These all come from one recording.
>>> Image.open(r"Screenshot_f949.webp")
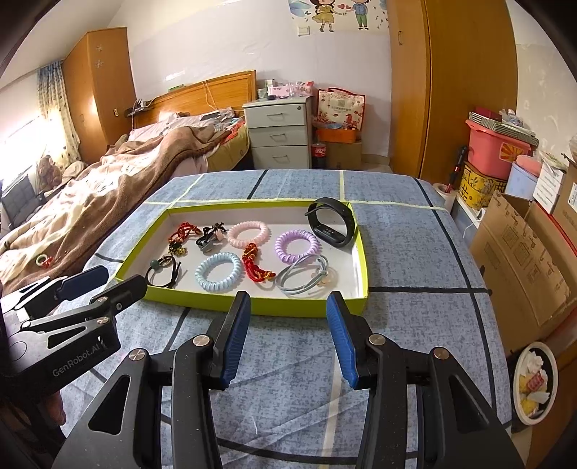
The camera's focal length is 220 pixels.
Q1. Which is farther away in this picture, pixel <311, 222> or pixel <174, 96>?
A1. Pixel <174, 96>

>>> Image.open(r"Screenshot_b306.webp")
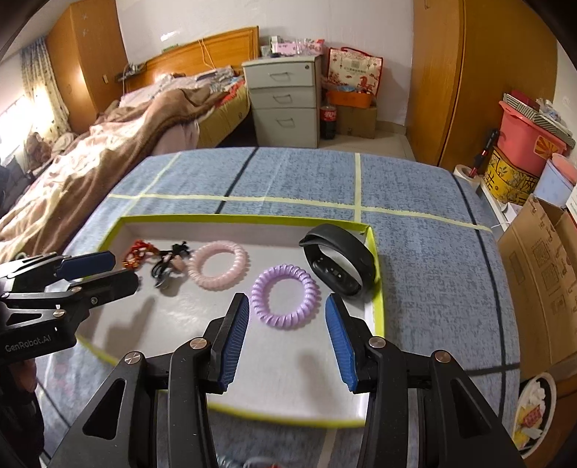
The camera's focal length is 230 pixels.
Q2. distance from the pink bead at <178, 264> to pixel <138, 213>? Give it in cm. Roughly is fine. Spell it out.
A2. Fourteen centimetres

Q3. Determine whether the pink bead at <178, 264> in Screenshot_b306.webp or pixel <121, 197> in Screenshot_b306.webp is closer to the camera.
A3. The pink bead at <178, 264> in Screenshot_b306.webp

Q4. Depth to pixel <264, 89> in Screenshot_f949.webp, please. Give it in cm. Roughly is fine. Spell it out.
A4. One hundred forty-three centimetres

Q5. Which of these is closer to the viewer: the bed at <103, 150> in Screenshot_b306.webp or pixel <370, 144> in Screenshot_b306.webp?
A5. The bed at <103, 150> in Screenshot_b306.webp

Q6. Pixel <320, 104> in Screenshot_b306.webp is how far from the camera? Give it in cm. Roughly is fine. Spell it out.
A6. One hundred twenty-five centimetres

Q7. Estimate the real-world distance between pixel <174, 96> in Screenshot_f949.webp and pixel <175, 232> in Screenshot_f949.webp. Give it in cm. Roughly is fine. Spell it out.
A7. Two hundred one centimetres

